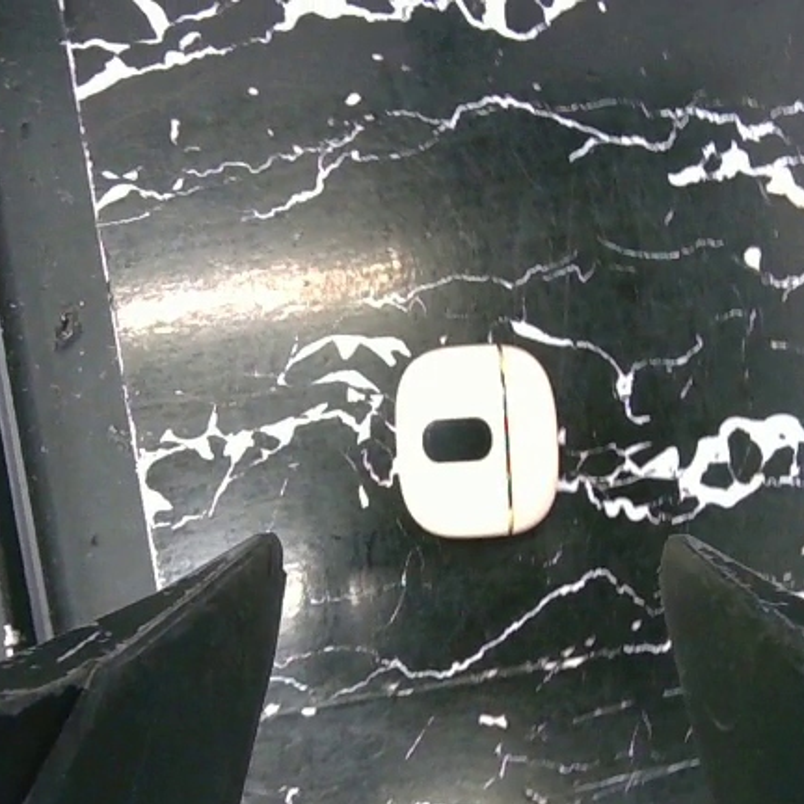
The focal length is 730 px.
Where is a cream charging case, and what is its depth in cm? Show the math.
Pixel: (477, 417)
Edge pixels: (476, 345), (476, 536)
Apparent size = 536 − 345 = 191 px
Real size ≈ 5.3 cm
Depth = focal length × real size ÷ apparent size = 730 × 5.3 ÷ 191 = 20.3 cm
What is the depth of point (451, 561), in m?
0.22
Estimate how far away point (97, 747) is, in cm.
7.7
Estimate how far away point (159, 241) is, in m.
0.22
